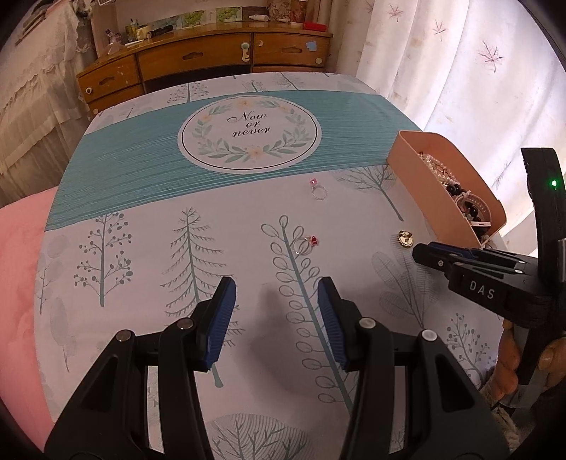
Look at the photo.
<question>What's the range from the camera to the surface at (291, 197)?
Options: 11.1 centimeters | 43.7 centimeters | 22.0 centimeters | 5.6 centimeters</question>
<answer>22.0 centimeters</answer>
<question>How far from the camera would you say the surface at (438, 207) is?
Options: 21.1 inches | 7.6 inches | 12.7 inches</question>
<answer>7.6 inches</answer>
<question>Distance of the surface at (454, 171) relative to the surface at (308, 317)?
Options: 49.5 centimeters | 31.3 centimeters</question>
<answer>31.3 centimeters</answer>
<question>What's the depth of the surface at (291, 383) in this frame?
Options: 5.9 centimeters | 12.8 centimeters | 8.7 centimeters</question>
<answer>12.8 centimeters</answer>
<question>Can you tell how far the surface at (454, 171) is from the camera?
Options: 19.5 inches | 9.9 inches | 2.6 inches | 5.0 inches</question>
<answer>9.9 inches</answer>
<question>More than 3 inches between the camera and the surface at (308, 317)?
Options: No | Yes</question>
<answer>Yes</answer>
